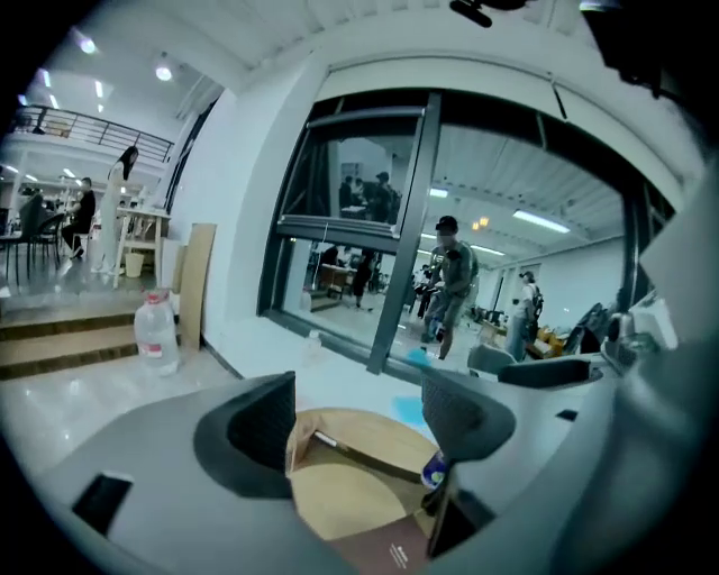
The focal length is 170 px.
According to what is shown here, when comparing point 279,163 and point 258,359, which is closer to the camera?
point 258,359

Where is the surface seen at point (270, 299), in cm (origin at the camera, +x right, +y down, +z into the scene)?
(-66.3, 6.8, 118.8)

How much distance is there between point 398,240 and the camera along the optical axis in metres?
0.771

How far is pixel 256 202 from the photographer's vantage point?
2.907ft

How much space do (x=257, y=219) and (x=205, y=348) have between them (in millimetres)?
1122

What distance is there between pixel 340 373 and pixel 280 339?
1.440 ft

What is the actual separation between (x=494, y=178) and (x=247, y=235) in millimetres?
3362

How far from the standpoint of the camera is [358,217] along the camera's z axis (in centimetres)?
87.3

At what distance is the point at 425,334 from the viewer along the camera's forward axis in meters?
1.412

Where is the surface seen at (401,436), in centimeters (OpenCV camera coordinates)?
(14.6, 49.5, 45.8)

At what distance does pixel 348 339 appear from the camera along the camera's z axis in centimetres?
104.6

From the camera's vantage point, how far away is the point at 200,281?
1.008 meters

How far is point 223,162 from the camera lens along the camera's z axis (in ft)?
3.086

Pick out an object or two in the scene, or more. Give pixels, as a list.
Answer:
- book (385, 550)

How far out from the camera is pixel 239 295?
0.970 meters

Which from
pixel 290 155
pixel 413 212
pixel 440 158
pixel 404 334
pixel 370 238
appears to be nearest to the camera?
pixel 413 212

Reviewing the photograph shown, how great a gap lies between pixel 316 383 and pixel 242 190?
1145mm

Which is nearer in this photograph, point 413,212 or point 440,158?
point 413,212
